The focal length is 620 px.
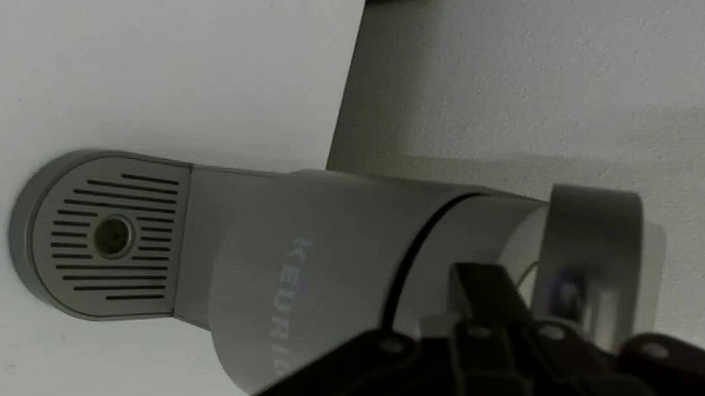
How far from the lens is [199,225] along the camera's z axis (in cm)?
42.1

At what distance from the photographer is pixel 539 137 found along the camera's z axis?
0.718 m

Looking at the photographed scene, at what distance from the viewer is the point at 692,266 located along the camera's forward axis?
58.9 cm

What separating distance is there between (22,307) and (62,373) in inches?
2.15

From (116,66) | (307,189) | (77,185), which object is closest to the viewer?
(307,189)

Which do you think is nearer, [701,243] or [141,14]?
[141,14]

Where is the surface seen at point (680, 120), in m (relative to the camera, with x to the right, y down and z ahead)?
(0.330, -0.078, 0.624)

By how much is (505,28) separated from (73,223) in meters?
0.580

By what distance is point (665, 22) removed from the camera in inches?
25.80

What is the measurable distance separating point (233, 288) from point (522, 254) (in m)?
0.112

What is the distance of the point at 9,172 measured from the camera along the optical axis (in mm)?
368

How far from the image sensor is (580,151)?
0.683 m

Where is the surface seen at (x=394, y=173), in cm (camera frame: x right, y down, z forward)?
(5.6, -3.2, 84.0)

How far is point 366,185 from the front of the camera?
0.242 metres

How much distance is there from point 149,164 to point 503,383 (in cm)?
35.9

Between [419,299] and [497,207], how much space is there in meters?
0.043

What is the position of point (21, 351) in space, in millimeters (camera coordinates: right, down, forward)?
(-201, 94, 382)

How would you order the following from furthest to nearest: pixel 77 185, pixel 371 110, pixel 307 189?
pixel 371 110 > pixel 77 185 > pixel 307 189

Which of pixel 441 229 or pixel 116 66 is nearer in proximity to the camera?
pixel 441 229

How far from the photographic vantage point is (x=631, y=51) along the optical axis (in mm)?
671

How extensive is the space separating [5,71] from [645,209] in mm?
565

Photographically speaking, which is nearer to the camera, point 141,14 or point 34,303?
point 34,303

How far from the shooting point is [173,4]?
439 millimetres
